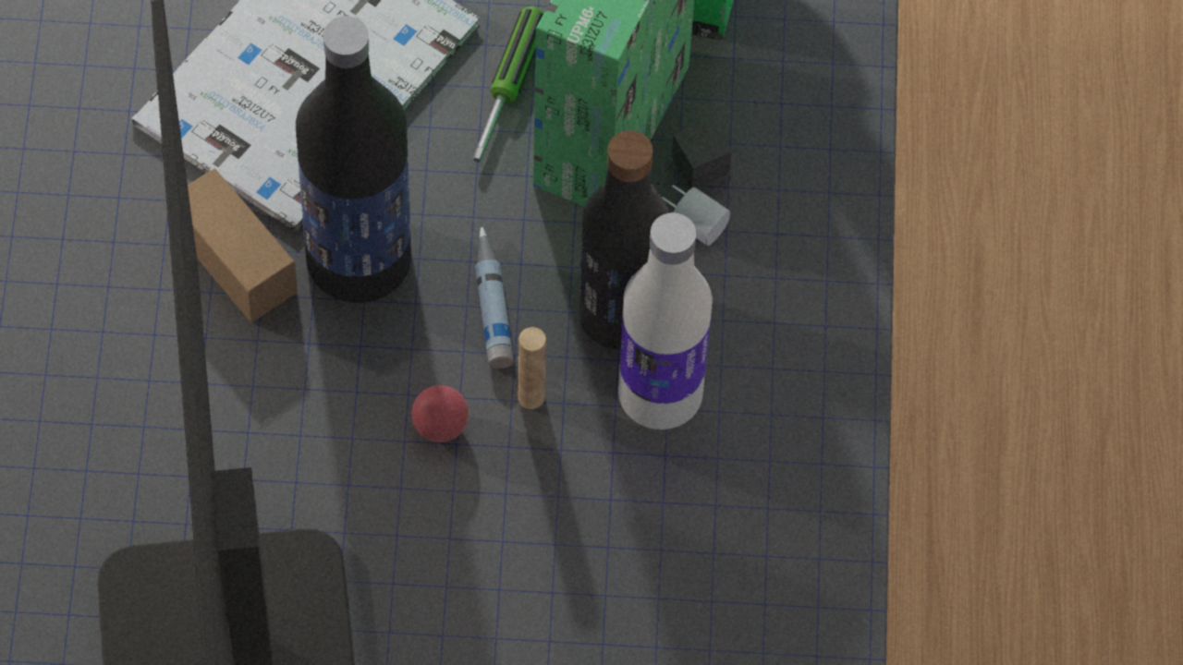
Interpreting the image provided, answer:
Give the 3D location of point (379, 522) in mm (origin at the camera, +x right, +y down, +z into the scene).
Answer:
(-148, 132, 2876)

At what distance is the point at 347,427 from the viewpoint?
9.549 ft

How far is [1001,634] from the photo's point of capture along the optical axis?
364.0 cm

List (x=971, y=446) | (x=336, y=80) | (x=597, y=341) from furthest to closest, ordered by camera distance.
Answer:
(x=971, y=446)
(x=597, y=341)
(x=336, y=80)

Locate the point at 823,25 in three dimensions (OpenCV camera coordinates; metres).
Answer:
(0.173, -0.229, 3.075)

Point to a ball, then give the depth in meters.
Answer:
(440, 414), 2.875 meters

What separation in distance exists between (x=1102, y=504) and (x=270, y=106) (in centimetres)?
102.3

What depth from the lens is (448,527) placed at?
2.876m

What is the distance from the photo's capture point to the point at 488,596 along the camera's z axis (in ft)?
9.357

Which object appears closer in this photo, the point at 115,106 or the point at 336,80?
the point at 336,80

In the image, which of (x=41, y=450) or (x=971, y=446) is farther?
(x=971, y=446)

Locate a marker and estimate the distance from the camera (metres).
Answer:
[493,306], 2.938 metres

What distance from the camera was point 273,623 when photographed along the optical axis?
2.828m

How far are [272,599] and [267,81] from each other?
41.7cm

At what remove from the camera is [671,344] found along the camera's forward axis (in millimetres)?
2800

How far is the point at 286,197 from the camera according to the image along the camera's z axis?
2.985 metres

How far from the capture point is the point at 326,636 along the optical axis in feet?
9.266

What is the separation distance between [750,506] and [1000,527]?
0.841 meters

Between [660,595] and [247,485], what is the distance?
39.2 cm
